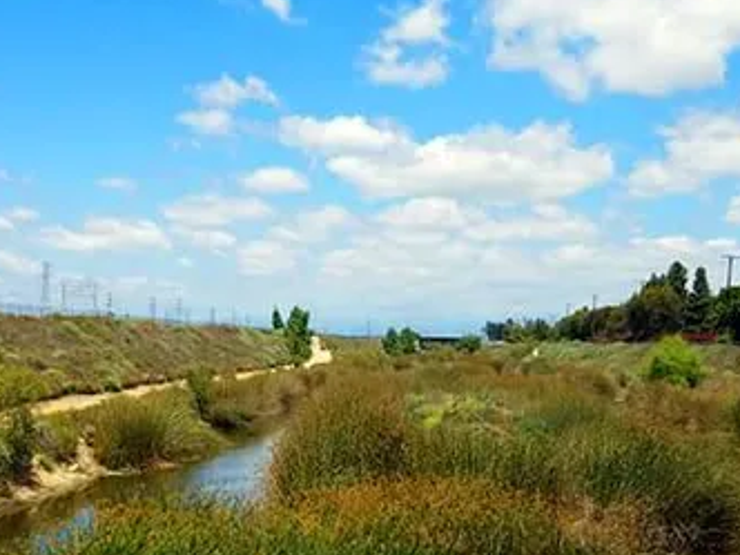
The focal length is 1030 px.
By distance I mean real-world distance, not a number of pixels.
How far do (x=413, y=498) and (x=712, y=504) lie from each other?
656 centimetres

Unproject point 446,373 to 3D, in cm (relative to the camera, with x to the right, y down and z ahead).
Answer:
(270, 339, 3609)

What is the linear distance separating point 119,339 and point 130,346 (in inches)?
34.6

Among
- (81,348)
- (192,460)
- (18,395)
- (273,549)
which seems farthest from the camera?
(81,348)

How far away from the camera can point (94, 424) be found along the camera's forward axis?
25.5 meters

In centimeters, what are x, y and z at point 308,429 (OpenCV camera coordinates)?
(-101, 251, 1699)

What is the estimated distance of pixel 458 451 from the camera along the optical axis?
50.5ft

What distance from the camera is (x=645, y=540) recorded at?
47.4 ft

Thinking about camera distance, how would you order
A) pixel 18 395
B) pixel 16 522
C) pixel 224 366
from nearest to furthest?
pixel 16 522
pixel 18 395
pixel 224 366

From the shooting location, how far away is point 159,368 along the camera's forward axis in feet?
206

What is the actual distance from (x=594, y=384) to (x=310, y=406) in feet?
57.3

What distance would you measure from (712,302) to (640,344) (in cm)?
853

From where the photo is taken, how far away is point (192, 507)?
11.7m

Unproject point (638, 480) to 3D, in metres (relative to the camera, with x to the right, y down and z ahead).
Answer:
(4.01, 3.04, 15.25)

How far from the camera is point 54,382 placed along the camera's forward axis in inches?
1587

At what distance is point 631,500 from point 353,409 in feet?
15.9

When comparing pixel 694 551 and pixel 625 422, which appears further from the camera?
pixel 625 422

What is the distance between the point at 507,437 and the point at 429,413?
4.55 metres

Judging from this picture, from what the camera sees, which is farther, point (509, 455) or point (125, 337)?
point (125, 337)

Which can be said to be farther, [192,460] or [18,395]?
[18,395]

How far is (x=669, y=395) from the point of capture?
104 ft

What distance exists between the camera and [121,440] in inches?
987

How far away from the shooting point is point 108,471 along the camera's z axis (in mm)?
24414
